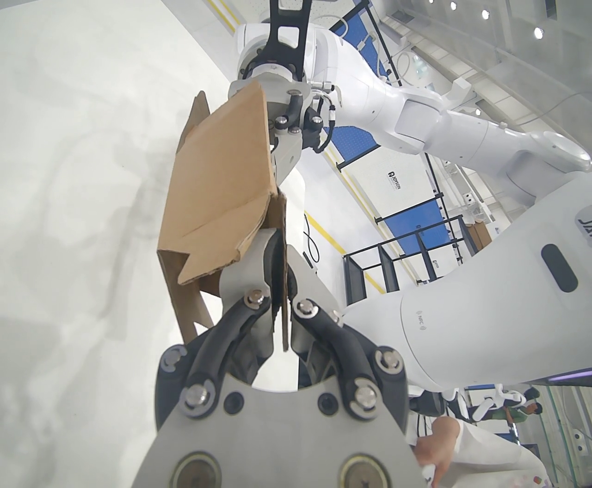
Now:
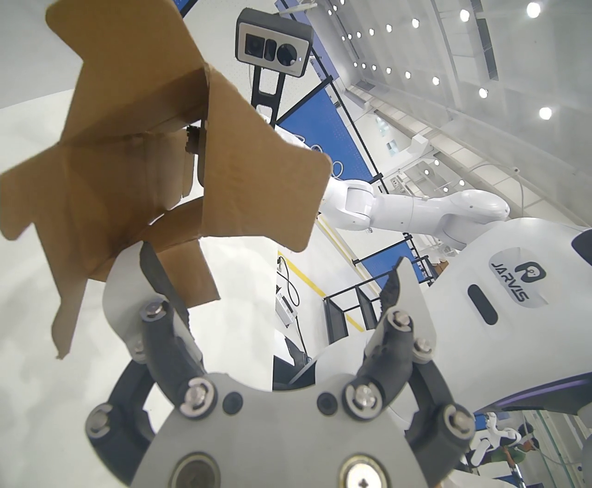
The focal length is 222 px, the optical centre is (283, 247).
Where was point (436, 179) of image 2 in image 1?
hidden
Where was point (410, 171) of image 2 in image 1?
hidden
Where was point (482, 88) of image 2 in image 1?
[537, 27]
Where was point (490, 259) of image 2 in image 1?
[577, 214]
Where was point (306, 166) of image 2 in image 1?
moved
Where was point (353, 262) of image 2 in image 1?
[375, 220]
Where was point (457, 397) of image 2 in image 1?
[507, 366]
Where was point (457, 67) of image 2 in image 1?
[510, 1]
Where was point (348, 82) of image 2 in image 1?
[382, 12]
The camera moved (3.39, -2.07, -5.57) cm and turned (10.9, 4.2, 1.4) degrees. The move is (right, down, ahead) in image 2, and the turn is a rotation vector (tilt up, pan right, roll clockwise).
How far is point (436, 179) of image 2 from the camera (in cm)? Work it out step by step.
Match in image 1: hidden, so can't triangulate
Depth ≈ 502.5 cm
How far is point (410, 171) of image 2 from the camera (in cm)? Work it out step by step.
Match in image 1: hidden, so can't triangulate
Depth ≈ 527.5 cm
